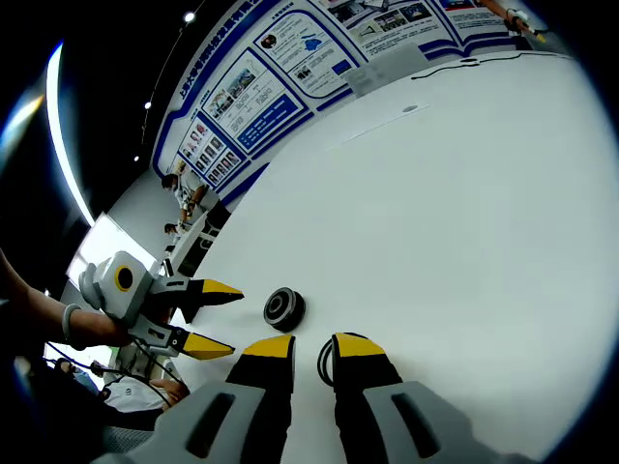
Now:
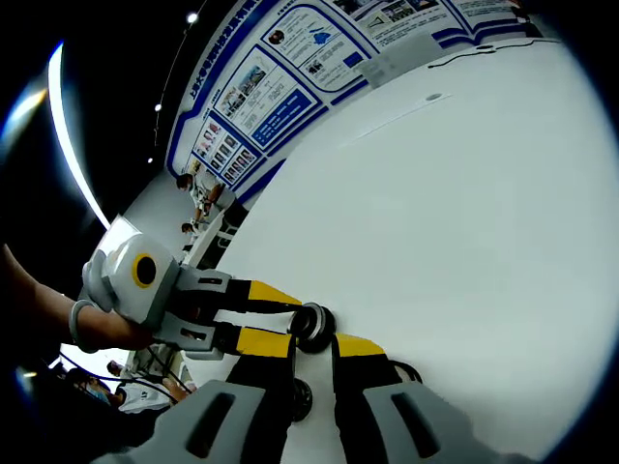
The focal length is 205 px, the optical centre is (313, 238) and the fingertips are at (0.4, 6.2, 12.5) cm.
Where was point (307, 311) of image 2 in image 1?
[281, 295]
